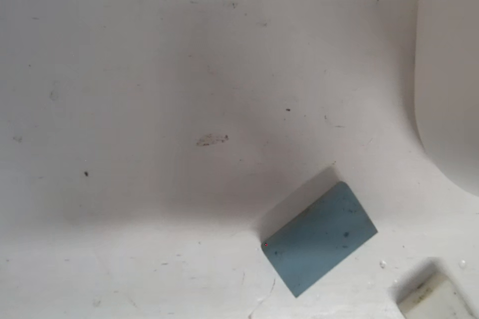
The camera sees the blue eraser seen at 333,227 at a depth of 14.0 cm.
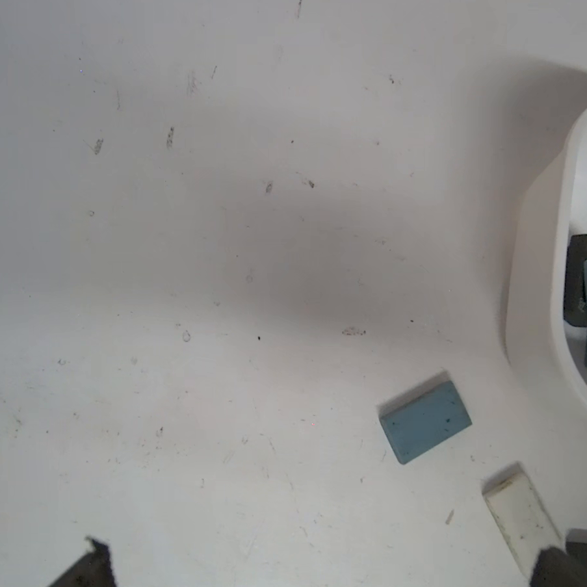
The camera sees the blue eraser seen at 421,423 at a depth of 23.3 cm.
